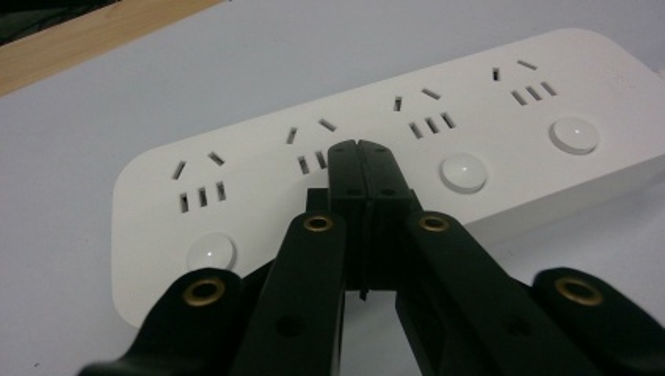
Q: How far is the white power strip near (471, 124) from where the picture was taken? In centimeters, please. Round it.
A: 12
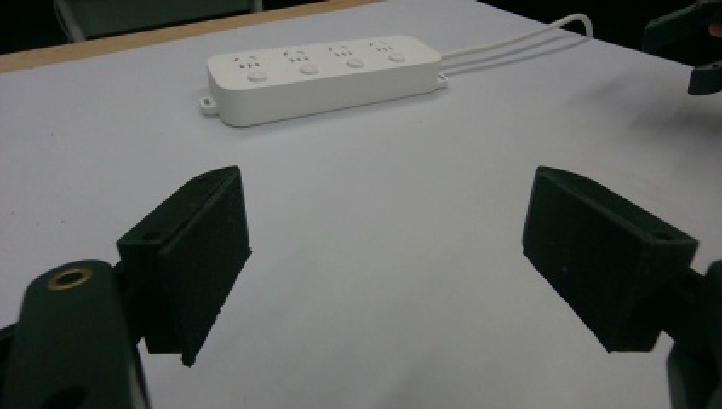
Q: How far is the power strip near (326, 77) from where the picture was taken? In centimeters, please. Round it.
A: 29
